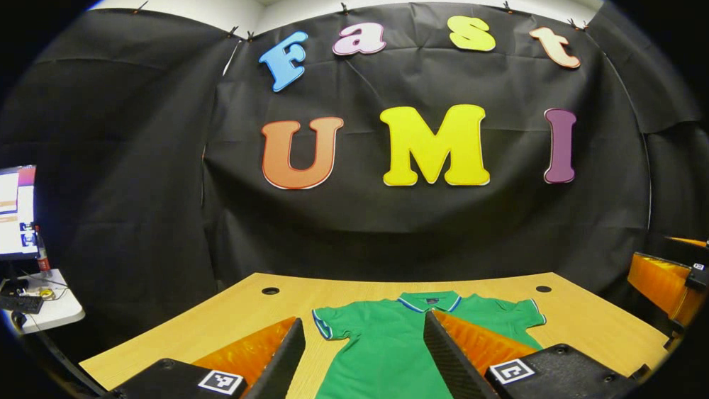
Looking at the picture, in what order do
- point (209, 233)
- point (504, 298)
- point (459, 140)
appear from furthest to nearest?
1. point (209, 233)
2. point (459, 140)
3. point (504, 298)

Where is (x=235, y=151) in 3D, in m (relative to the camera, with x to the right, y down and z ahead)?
(-0.446, -0.208, 0.748)

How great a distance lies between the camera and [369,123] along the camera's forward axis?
0.68 meters

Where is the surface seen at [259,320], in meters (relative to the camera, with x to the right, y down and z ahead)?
(-0.219, 0.304, 0.409)

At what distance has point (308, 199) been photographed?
717 millimetres

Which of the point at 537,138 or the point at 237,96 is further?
the point at 237,96

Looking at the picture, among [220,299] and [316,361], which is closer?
[316,361]

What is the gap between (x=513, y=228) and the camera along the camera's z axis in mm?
590

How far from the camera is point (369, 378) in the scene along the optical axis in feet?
0.80

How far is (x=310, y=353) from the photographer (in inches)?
12.17

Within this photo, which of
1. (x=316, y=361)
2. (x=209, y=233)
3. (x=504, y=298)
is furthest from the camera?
(x=209, y=233)

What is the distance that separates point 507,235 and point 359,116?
2.118 ft

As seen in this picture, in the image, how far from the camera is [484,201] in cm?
59.6

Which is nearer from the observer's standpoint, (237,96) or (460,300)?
(460,300)

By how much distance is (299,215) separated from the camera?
0.72m

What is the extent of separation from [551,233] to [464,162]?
447 millimetres

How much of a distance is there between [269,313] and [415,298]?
368 millimetres

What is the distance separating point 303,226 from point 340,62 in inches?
26.63

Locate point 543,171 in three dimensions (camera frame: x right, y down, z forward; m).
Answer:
(0.604, -0.115, 0.539)

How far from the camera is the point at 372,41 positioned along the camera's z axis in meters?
0.64

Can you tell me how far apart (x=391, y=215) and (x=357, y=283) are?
25.5 centimetres

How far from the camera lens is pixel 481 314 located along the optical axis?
1.271 feet

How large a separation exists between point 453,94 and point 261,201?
0.76 meters
